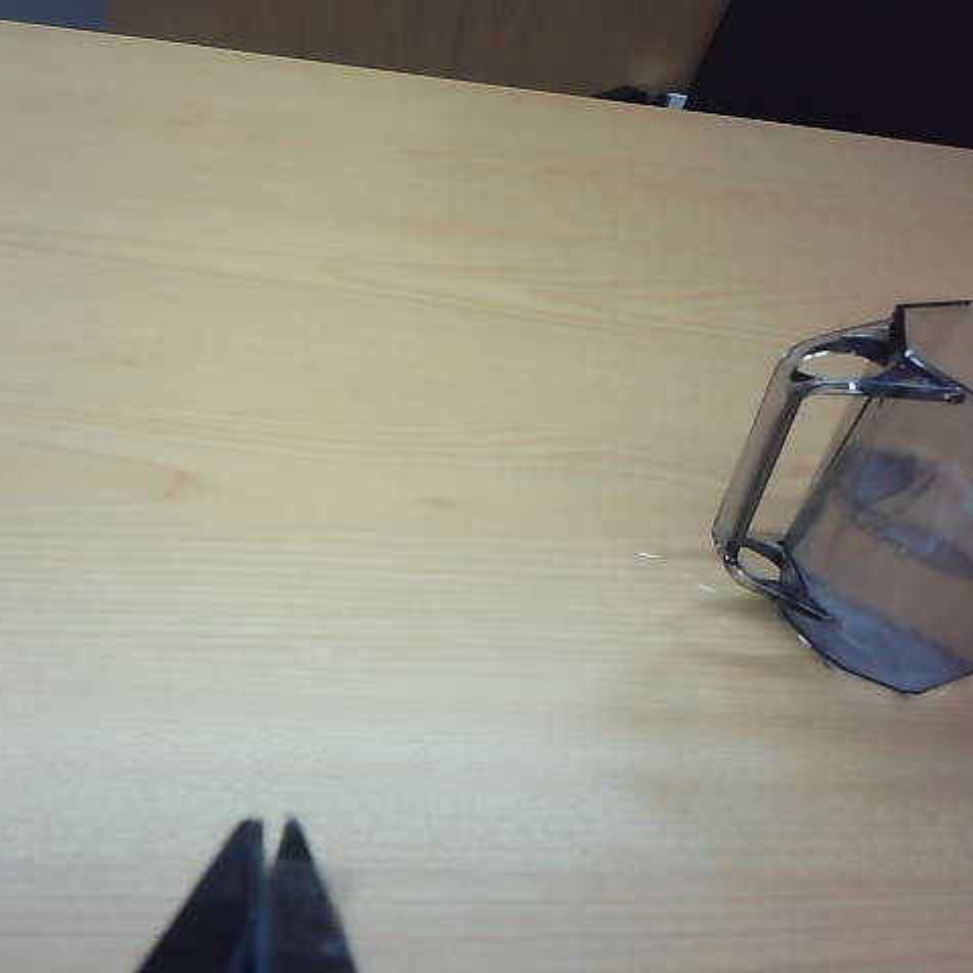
From the jaws, how far left or right is the mug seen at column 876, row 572?
Answer:
Right 6.3 in
Is the gripper going to be short of the mug even after moving 10 in in the direction it points? Reply YES or NO.
Answer:
NO
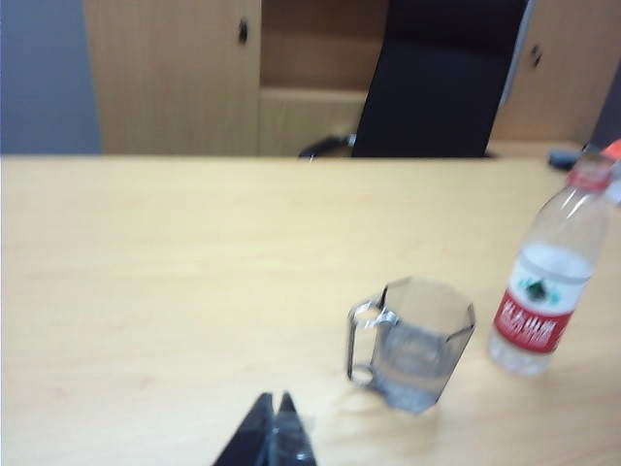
From the jaws, how far left or right is the bottle?
Answer:
Right 8.7 in
Is the gripper going to be short of the bottle even after moving 4 in in the direction it points? Reply YES or NO.
Answer:
YES
